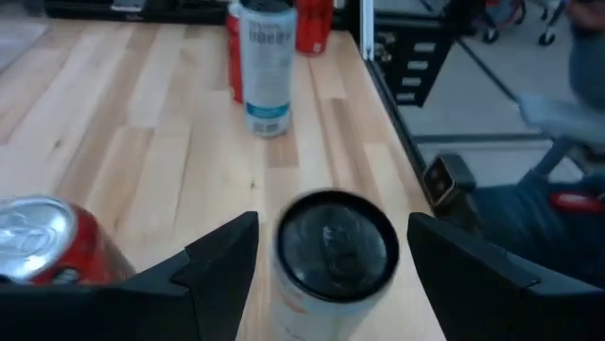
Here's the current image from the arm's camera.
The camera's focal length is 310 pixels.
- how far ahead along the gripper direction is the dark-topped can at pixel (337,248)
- About 1.6 centimetres.
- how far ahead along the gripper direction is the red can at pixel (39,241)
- About 3.5 centimetres.
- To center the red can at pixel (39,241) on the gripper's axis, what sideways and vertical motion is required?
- 14.4 centimetres left and 2.9 centimetres down.
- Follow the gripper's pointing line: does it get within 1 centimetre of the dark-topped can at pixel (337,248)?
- Nope.
